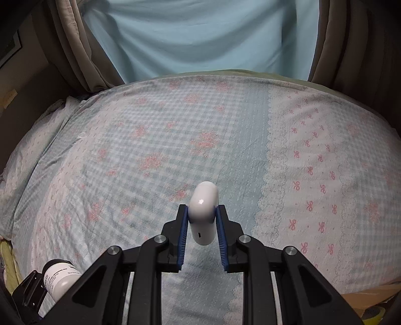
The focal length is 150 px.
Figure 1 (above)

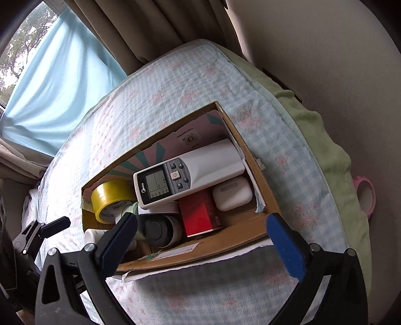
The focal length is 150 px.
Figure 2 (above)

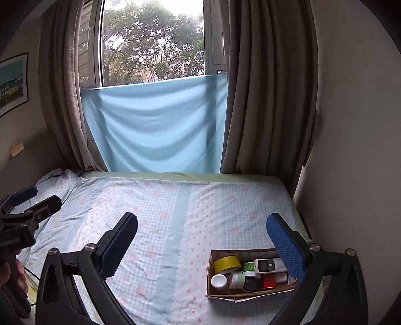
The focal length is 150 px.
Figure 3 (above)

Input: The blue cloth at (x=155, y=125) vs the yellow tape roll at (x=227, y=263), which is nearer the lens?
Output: I'd say the yellow tape roll.
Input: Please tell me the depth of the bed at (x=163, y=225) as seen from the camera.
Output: Somewhere near 69.0 cm.
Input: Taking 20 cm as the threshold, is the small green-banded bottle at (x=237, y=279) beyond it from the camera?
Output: yes
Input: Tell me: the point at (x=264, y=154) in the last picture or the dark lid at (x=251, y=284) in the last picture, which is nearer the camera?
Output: That's the dark lid at (x=251, y=284) in the last picture.
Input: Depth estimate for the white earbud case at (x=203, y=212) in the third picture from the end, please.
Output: Somewhere near 10.8 cm.
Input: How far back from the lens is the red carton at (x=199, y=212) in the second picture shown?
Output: About 20.7 cm.
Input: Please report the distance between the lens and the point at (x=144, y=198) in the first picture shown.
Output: It's roughly 24.1 cm from the lens.
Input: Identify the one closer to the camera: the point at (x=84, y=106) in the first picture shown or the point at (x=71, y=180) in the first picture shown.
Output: The point at (x=71, y=180) in the first picture shown is the nearer one.
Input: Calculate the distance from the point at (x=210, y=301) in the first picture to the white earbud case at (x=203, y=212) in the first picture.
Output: Somewhere around 14.2 cm.
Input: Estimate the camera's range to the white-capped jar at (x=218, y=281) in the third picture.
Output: Maybe 37.9 cm.
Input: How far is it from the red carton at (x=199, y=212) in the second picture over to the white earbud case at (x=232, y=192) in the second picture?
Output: I get 5.5 cm.
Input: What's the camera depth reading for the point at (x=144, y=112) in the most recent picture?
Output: Close to 103.8 cm.
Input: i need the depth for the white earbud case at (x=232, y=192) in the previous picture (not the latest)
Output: Roughly 21.9 cm from the viewpoint.
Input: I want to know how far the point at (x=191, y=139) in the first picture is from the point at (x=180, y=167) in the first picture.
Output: I get 6.6 cm.
